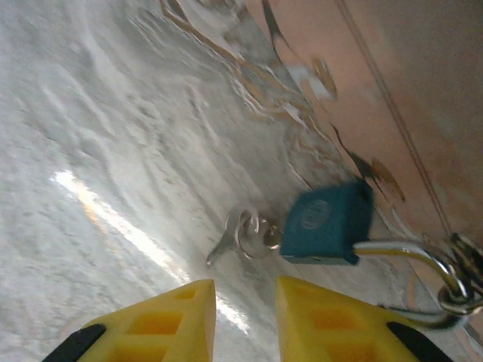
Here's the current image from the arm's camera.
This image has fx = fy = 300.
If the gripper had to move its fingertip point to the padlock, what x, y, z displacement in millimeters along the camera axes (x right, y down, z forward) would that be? (26, -22, 1)
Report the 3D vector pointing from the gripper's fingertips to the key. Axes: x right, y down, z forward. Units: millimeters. (-10, -8, 21)
